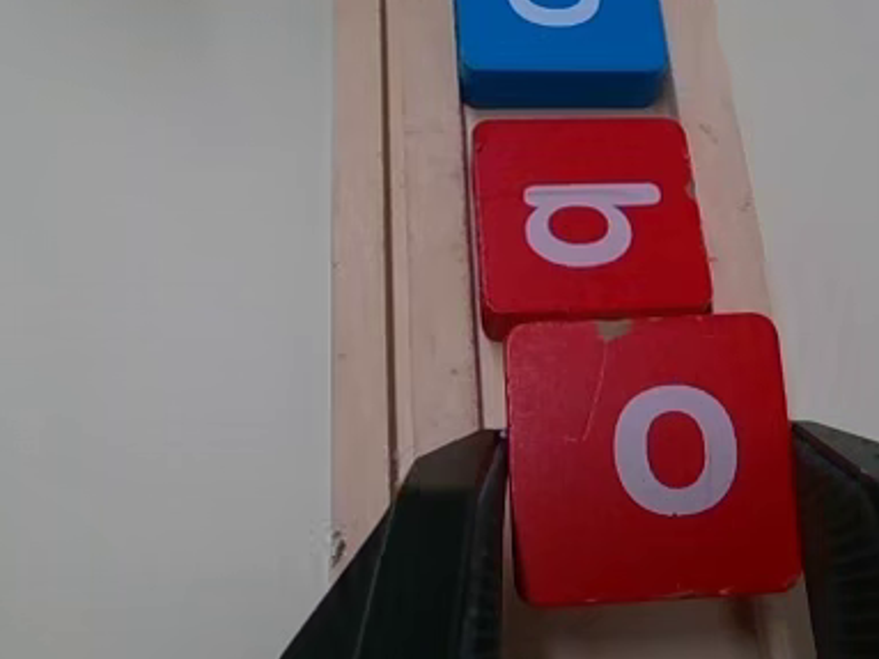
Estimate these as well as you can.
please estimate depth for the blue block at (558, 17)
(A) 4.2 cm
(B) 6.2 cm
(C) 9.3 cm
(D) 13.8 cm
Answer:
(D)
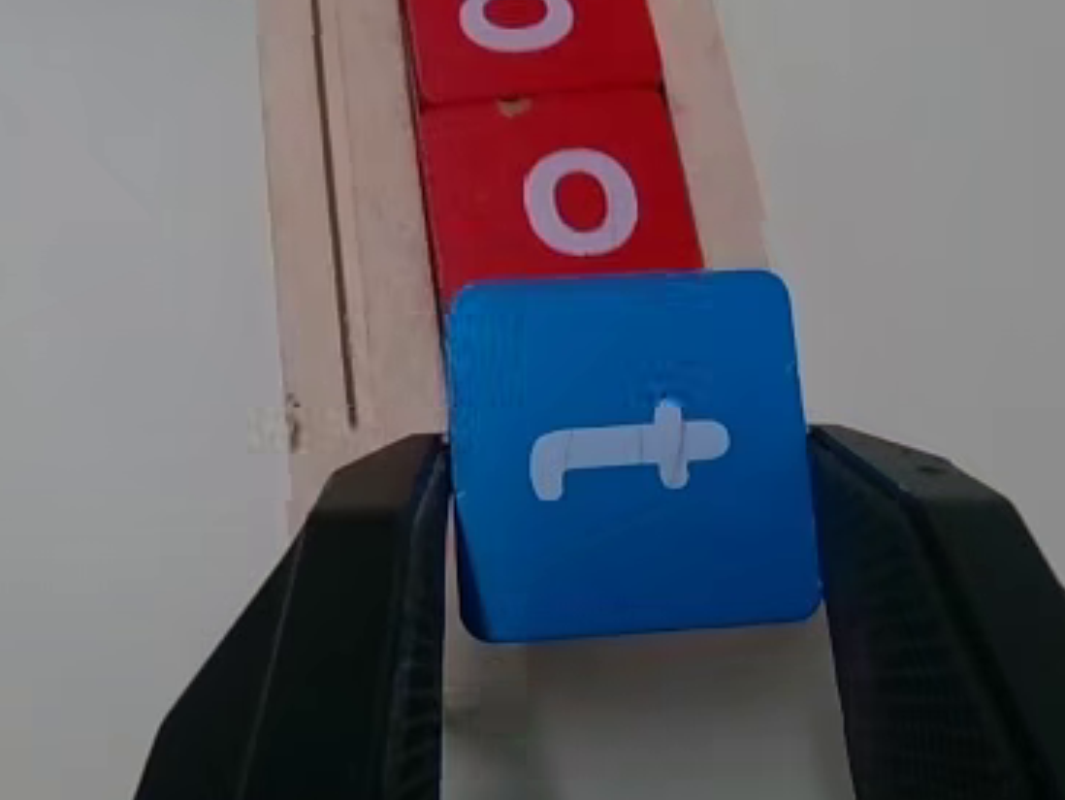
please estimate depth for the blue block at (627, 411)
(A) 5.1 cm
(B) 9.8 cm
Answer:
(B)
